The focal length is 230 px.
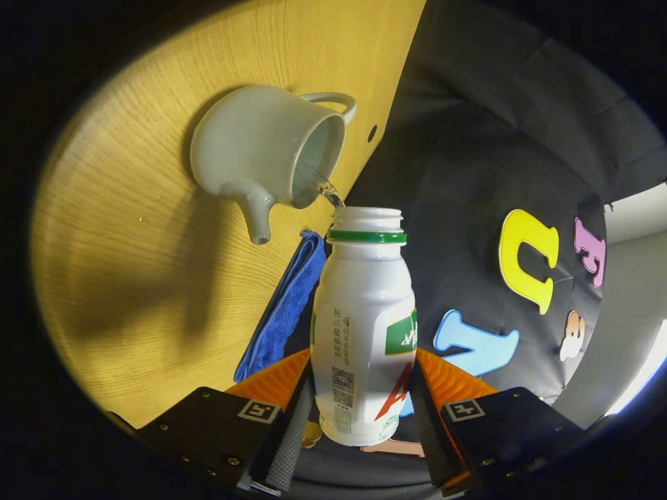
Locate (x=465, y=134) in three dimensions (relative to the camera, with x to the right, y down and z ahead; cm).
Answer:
(37.6, -39.8, 48.8)

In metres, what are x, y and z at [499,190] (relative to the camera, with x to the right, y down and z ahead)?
(0.489, -0.210, 0.507)

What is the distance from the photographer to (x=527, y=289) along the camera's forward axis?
442mm

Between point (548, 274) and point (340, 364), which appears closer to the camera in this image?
point (340, 364)

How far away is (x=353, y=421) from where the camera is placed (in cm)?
9.4

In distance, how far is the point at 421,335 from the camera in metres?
0.45

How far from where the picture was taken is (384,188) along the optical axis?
56.7cm

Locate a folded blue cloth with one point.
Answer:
[282, 305]

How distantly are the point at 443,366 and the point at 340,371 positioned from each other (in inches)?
2.28

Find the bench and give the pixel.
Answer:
[123,278]

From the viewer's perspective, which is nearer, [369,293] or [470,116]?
[369,293]

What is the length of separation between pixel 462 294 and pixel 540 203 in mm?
481

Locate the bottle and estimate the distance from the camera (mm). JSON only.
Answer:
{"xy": [365, 326], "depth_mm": 86}

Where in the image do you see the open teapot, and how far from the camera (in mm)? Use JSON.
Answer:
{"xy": [261, 148], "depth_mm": 97}

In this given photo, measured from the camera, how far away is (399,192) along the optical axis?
1.844 feet

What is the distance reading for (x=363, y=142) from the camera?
18.43 inches

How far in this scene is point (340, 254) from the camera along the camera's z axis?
9.7cm

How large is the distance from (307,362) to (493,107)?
2.768 feet

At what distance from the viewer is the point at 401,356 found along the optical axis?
0.09 metres

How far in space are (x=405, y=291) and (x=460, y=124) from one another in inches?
26.85
